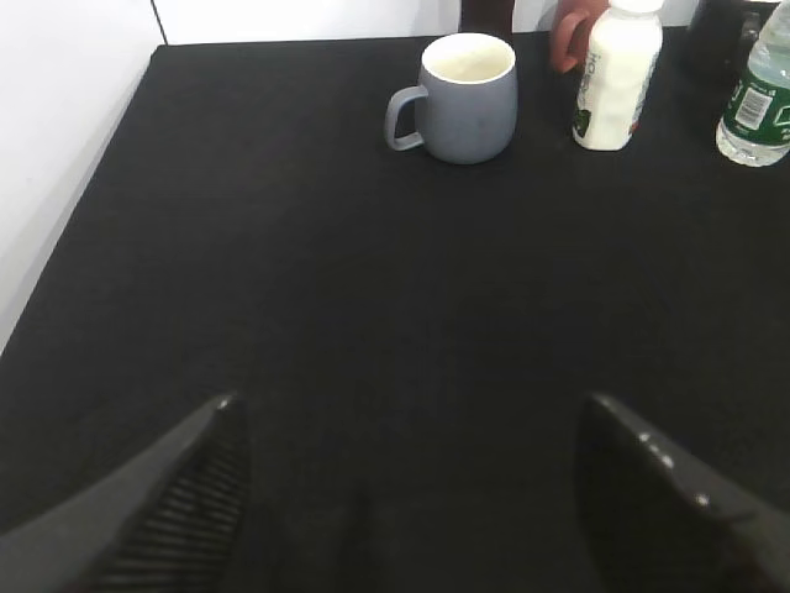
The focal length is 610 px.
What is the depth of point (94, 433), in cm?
37.6
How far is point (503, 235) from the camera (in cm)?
47.7
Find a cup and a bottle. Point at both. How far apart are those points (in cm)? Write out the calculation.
Cup: at (464, 95), depth ~ 47.8 cm
Bottle: at (626, 36), depth ~ 47.0 cm
Offset across the image ~ 13.0 cm
Depth offset = 47.8 - 47.0 = 0.8 cm
Straight-line distance = sqrt(offset across the image**2 + depth offset**2) = sqrt(13.0**2 + 0.8**2) = 13.0 cm
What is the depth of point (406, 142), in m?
0.544
